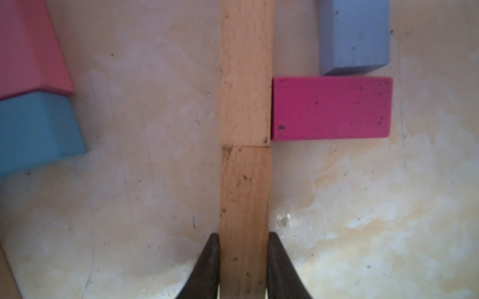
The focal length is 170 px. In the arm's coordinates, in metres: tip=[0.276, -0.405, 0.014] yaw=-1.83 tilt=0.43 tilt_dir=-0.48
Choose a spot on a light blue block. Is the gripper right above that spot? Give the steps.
Light blue block: at (355, 27)
Going straight down, the gripper lands at: (242, 242)
Offset right in the image ≈ 0.053 m
Offset up in the image ≈ 0.105 m
Image right, in the arm's axes = (cos(yaw), sin(yaw)) = (cos(-1.83), sin(-1.83)) = (-0.256, -0.967)
Image up, in the arm's axes = (-sin(yaw), cos(yaw)) = (0.967, -0.256)
Move = offset right × image right + offset up × image up = 0.053 × (-0.256, -0.967) + 0.105 × (0.967, -0.256) = (0.088, -0.078) m
New position = tip + move = (0.276, -0.405) + (0.088, -0.078) = (0.364, -0.483) m
Length of the move = √(0.088² + (-0.078)²) = 0.118 m
Lined up (within 0.02 m)? 0.118 ≥ 0.02, so no
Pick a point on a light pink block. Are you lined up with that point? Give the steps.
Light pink block: at (321, 107)
Going straight down, the gripper lands at: (242, 242)
Offset right in the image ≈ 0.039 m
Offset up in the image ≈ 0.069 m
Image right, in the arm's axes = (cos(yaw), sin(yaw)) = (cos(-1.83), sin(-1.83)) = (-0.256, -0.967)
Image up, in the arm's axes = (-sin(yaw), cos(yaw)) = (0.967, -0.256)
Move = offset right × image right + offset up × image up = 0.039 × (-0.256, -0.967) + 0.069 × (0.967, -0.256) = (0.057, -0.055) m
New position = tip + move = (0.276, -0.405) + (0.057, -0.055) = (0.333, -0.460) m
Length of the move = √(0.057² + (-0.055)²) = 0.079 m
Lined up (within 0.02 m)? 0.079 ≥ 0.02, so no
